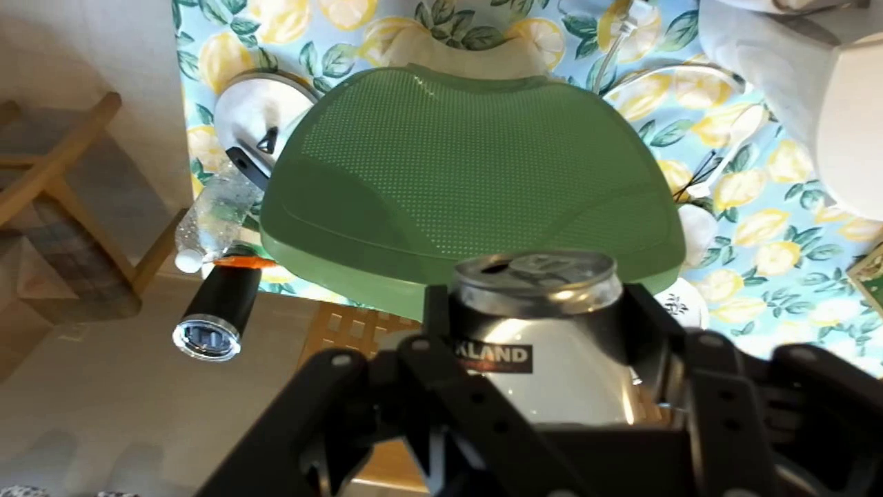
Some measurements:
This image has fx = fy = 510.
- The black tumbler at pixel column 207, row 335 — real length? Roughly is fine.
- 15 centimetres
- Distance from the plastic bottle at pixel column 210, row 225 to the silver can at pixel column 534, row 309? Roughly is fine.
- 61 centimetres
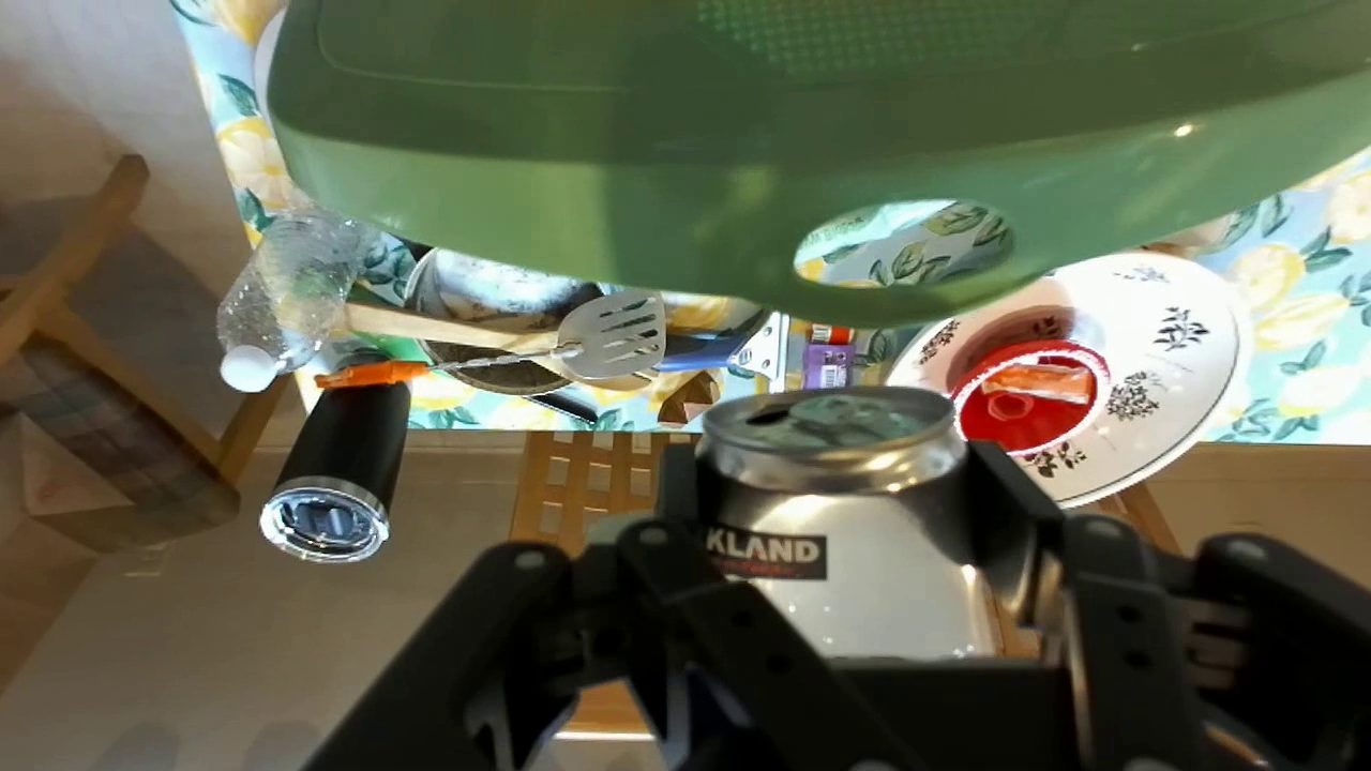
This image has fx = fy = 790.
- Distance from the red dish at pixel column 1025, row 421 to the plastic bottle at pixel column 287, row 292? Roughly is fine.
- 64 centimetres
